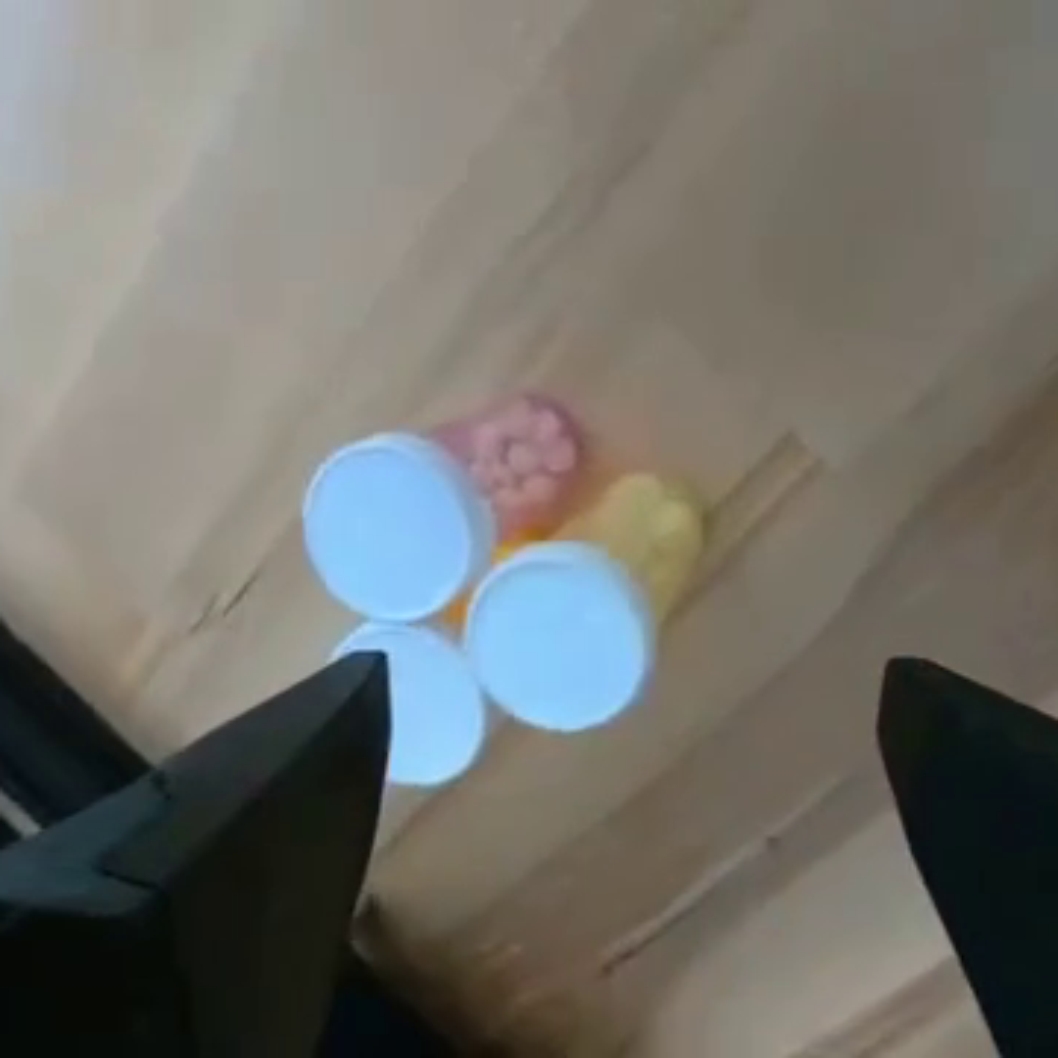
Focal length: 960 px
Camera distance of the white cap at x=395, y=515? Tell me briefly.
Approximately 140 millimetres.
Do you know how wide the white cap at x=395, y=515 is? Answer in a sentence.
My estimate is 28 millimetres.
